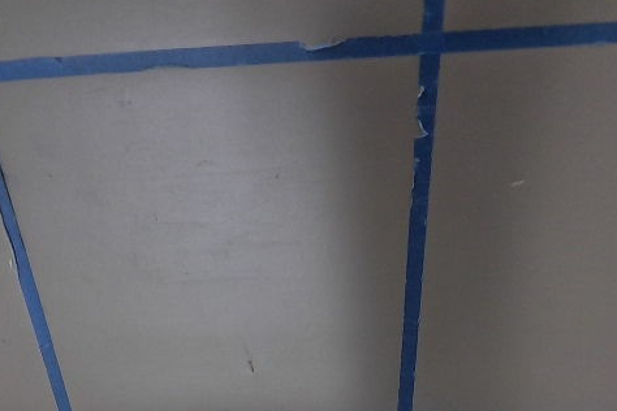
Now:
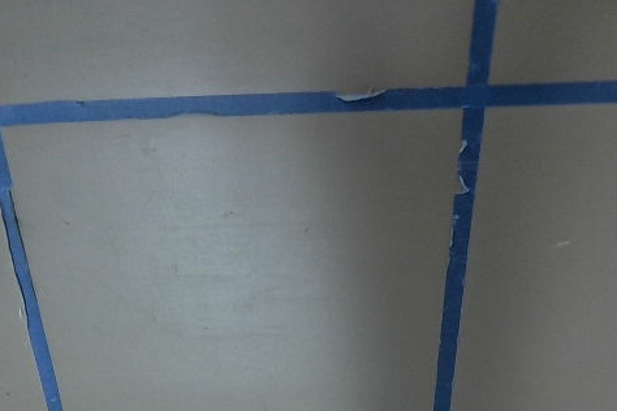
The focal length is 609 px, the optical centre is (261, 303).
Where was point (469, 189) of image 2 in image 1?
[428, 132]
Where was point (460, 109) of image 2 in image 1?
[417, 56]
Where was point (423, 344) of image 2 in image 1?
[390, 283]
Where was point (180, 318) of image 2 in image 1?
[161, 264]
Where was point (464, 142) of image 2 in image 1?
[421, 88]
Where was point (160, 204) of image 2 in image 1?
[138, 155]
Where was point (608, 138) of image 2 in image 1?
[557, 80]
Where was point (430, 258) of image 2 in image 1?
[393, 200]
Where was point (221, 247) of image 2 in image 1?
[197, 195]
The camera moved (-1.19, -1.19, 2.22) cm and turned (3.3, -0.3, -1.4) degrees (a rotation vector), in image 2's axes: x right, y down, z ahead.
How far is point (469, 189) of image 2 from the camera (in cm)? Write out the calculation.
Same point in image 1: (428, 132)
Lens distortion: small
Corrected for the turn = (428, 132) rotated by (-3.3, 0.3, 1.4) degrees = (433, 173)
Parallax in x = 433 - 469 = -36 px
Pixels from centre = 433 - 261 = 172 px
Depth = (focal length * move right - pixels from centre * move ahead) / parallax = (609 * (-1.19) - 172 * 2.22) / (-36) = (-724.71 - 381.84) / (-36) = -1106.55 / (-36) = 30.7 cm
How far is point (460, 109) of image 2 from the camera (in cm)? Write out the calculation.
Same point in image 1: (417, 56)
Lens distortion: small
Corrected for the turn = (417, 56) rotated by (-3.3, 0.3, 1.4) degrees = (423, 99)
Parallax in x = 423 - 460 = -37 px
Pixels from centre = 423 - 261 = 162 px
Depth = (focal length * move right - pixels from centre * move ahead) / parallax = (609 * (-1.19) - 162 * 2.22) / (-37) = (-724.71 - 359.64) / (-37) = -1084.35 / (-37) = 29.3 cm
